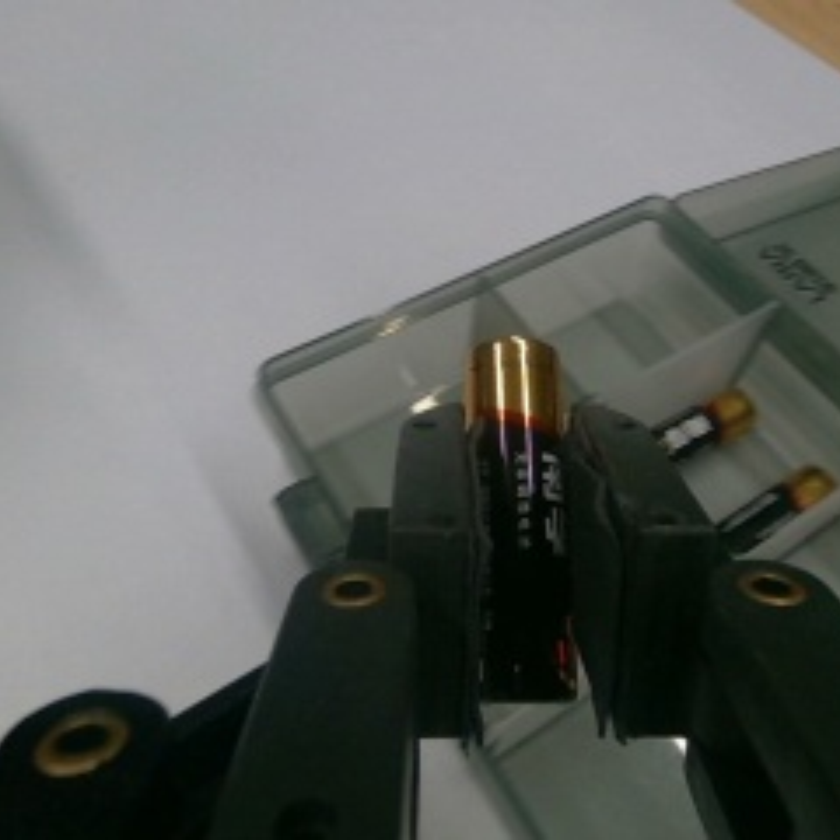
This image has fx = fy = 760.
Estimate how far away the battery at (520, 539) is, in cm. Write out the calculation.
True span ≈ 4.3 cm
Endpoints: (510, 337), (529, 701)
Span in the image = √((529 - 510)² + (701 - 337)²) = 364 px
Depth = focal length · true span / span in the image = 760 · 4.3 / 364 = 9.0 cm
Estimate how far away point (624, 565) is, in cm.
7.1
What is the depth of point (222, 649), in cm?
18.7
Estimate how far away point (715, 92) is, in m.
0.325
